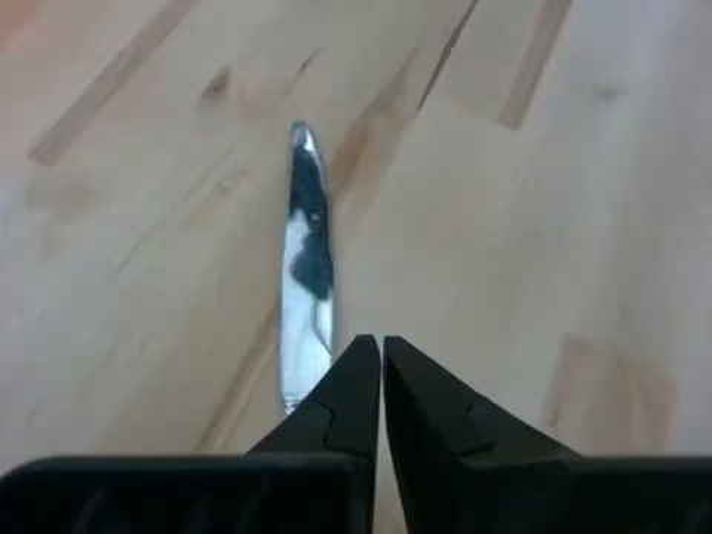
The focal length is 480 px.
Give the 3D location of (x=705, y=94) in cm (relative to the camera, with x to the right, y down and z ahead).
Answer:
(16.8, -8.3, 23.7)

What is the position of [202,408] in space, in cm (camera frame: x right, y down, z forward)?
(-5.1, 4.7, 15.7)

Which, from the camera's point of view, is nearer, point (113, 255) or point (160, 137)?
point (113, 255)

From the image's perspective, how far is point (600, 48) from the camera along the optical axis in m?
0.242

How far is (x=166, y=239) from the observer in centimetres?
17.8

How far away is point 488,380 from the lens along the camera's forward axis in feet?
0.561

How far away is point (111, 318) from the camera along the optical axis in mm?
164

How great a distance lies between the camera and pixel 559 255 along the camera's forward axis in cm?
19.4

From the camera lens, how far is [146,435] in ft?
0.497

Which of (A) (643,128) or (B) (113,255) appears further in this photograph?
(A) (643,128)

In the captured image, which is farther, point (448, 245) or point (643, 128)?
point (643, 128)

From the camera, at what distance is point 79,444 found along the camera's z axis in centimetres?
14.8

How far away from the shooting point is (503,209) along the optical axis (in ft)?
0.653

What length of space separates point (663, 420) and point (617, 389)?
18 mm

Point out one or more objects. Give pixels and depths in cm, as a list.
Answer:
- knife [307, 254]: 18.0 cm

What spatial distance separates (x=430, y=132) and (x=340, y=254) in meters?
0.071

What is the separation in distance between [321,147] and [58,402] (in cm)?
13.5

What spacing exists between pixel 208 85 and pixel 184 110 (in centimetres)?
1.7
